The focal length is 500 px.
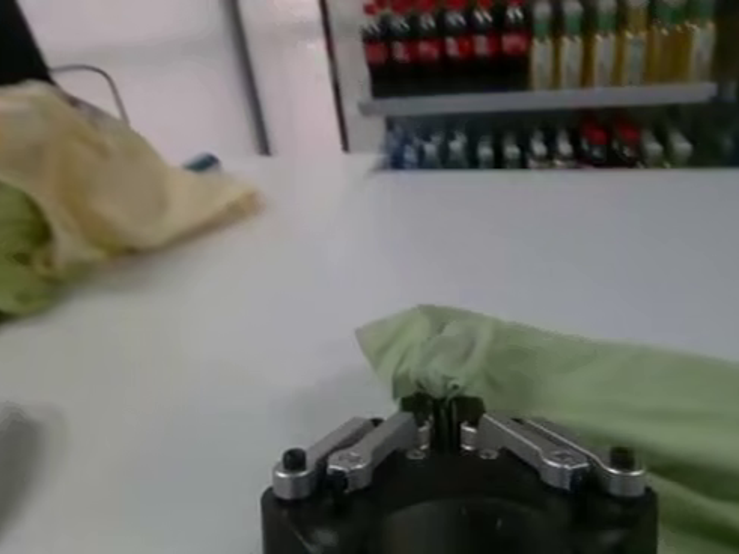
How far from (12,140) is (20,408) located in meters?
0.233

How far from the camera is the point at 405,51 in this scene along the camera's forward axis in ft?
4.275

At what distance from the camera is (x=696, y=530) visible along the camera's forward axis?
207mm

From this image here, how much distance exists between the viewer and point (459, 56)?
1267 millimetres

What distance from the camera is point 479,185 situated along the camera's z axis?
53.5cm

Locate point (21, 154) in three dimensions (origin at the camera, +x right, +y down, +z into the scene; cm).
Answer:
(-28.7, -10.1, 43.5)

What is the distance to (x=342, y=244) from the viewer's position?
456 millimetres

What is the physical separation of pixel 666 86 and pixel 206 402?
128.1cm

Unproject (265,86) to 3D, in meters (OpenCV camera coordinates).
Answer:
(-0.441, -0.816, 2.184)

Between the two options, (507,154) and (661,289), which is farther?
(507,154)

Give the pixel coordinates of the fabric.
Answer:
[441,354]

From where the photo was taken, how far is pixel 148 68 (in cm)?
222.3

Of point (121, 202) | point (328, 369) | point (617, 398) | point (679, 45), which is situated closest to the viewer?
point (617, 398)

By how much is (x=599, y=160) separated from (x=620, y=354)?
3.836 ft

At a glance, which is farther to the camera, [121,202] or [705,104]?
[705,104]

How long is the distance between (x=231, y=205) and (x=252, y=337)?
21.9 cm

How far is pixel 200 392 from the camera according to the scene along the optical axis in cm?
31.0

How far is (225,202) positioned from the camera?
521mm
